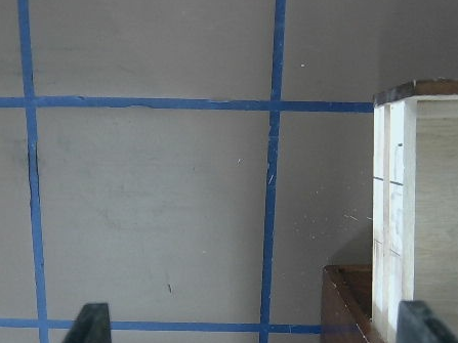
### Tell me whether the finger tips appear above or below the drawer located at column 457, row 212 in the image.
below

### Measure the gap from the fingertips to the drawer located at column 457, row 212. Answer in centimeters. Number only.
27.3

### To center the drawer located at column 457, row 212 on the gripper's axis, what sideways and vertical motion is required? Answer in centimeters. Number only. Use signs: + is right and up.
[16.8, -2.2]

